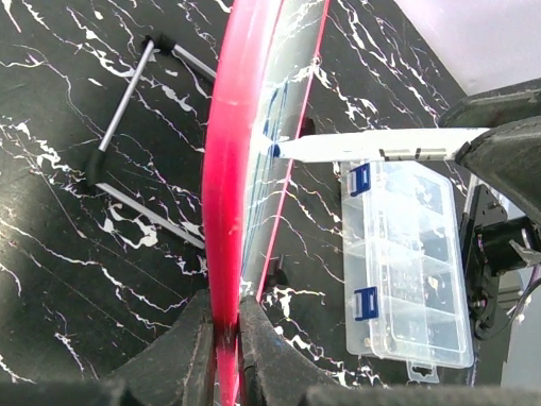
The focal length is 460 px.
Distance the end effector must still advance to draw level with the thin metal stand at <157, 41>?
27.5cm ahead.
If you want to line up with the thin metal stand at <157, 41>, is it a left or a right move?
I'd say left.
